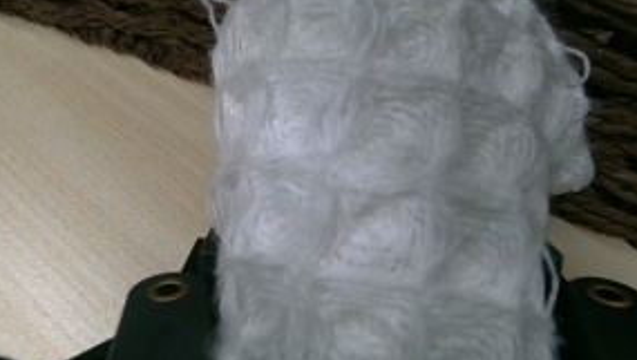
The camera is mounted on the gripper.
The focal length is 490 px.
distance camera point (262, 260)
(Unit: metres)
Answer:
0.064 m
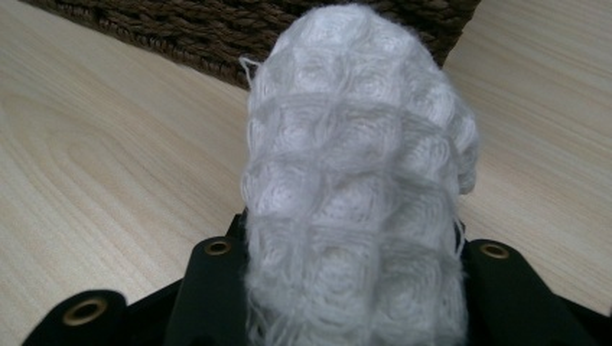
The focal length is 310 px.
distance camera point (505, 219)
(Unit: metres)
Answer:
0.134 m
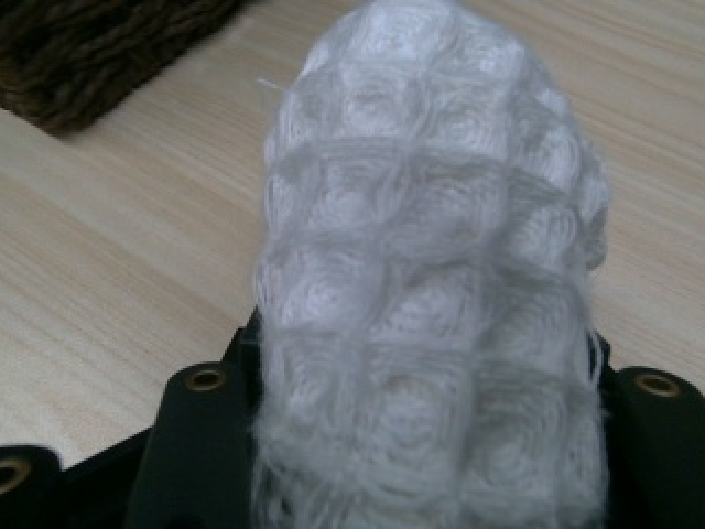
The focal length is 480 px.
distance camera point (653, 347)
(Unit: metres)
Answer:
0.124 m
